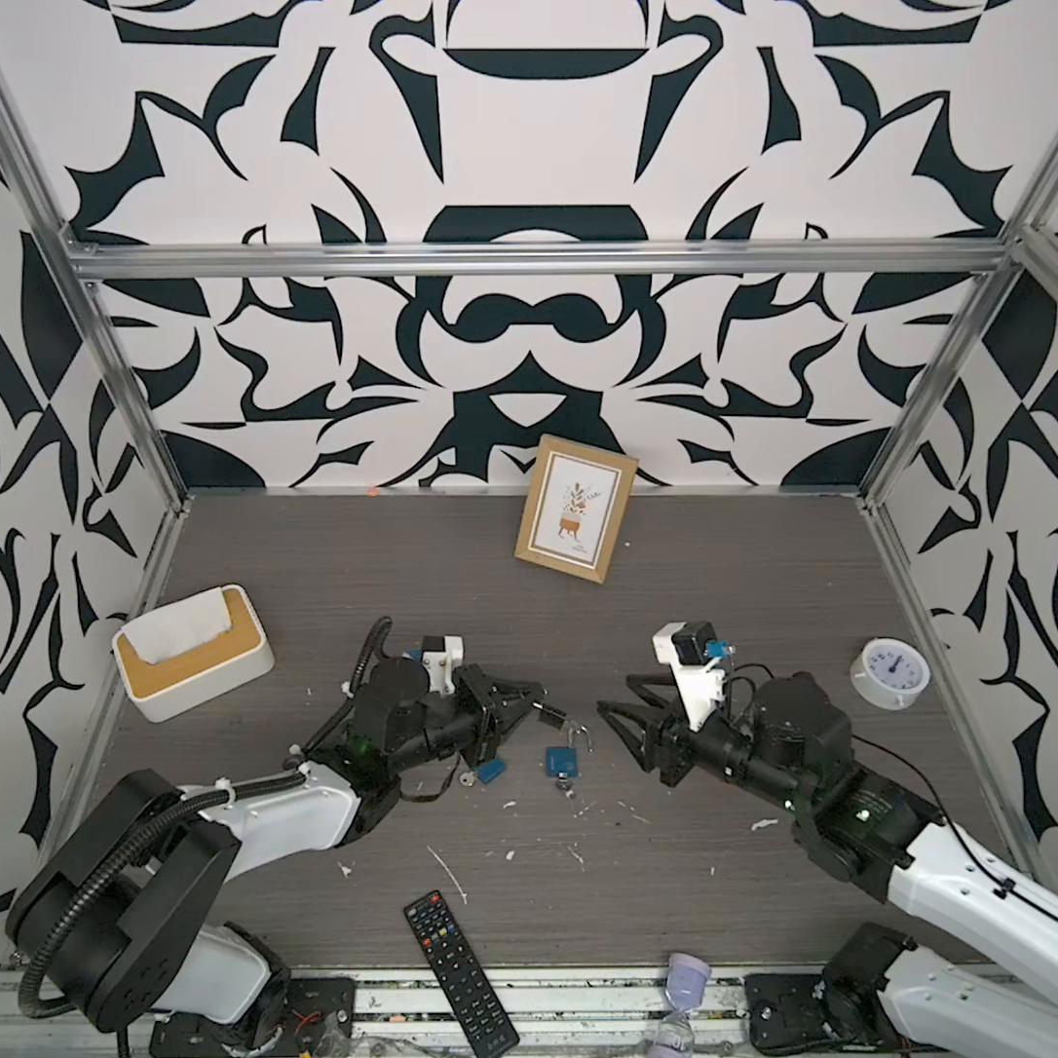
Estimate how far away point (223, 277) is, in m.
0.99
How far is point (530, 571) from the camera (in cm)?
113.1
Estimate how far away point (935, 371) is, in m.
1.09
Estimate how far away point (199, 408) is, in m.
1.15
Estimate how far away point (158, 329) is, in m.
1.05
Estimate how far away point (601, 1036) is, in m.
0.75
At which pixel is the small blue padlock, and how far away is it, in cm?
(560, 761), 92.9 cm
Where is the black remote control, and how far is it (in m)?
(463, 980), 0.765 m
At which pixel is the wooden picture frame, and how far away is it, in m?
(577, 500), 1.090 m
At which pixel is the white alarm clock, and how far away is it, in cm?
(888, 671), 100.0 cm
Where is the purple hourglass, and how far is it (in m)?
(686, 973), 0.755 m
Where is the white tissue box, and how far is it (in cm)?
(185, 656), 97.1 cm
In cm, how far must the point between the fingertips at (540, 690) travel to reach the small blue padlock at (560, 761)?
15.0
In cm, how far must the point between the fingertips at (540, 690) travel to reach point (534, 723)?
15.2
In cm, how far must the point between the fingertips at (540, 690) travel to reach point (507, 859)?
21.1
